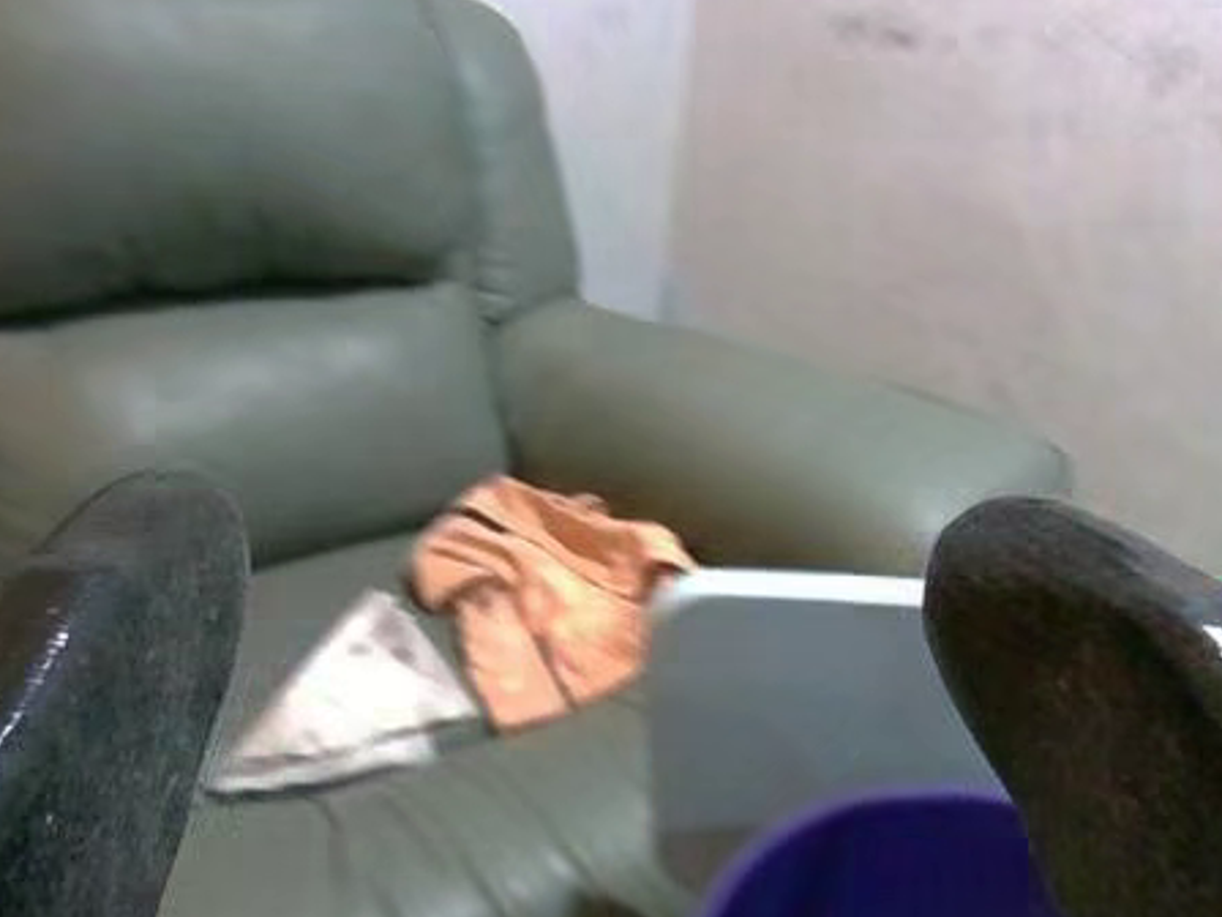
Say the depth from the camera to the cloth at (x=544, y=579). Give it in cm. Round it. 92 cm
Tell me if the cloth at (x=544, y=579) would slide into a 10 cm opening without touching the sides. No
